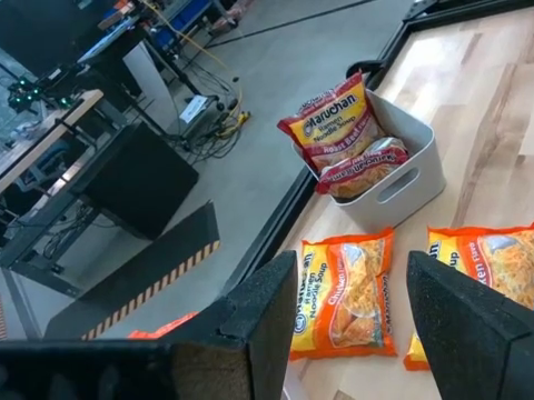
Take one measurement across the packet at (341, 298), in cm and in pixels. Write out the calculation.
Actual size ~ 13.5 cm
Edge pixels: (340, 236), (342, 355)
Size in the image = sqrt((342 - 340)**2 + (355 - 236)**2) = 119 px
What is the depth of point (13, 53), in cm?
329.4
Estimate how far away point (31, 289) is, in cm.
302.9
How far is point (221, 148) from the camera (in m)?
2.955
